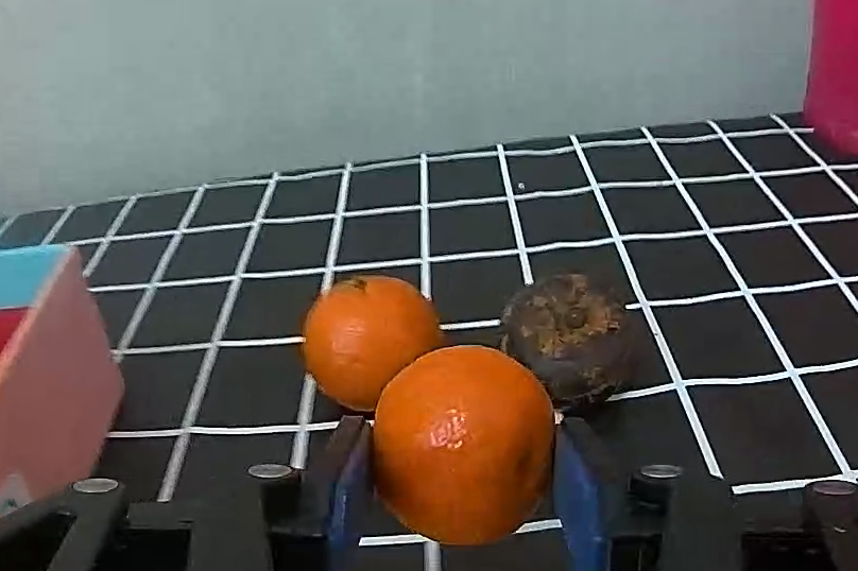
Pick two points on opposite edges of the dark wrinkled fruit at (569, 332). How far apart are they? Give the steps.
True size: about 4.3 cm
Opposite edges: (526, 286), (621, 388)
Size in the image = sqrt((621 - 526)^2 + (388 - 286)^2) = 139 px
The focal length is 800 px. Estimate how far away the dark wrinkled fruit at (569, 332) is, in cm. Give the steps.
Distance from the camera = focal length * true size / size in the image = 800 * 4.3 / 139 = 24.7 cm
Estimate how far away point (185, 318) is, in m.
0.299
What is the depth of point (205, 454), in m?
0.232
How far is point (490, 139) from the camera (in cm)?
44.8
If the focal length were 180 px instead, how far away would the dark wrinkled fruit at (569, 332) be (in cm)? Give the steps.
Distance from the camera = focal length * true size / size in the image = 180 * 4.3 / 139 = 5.6 cm
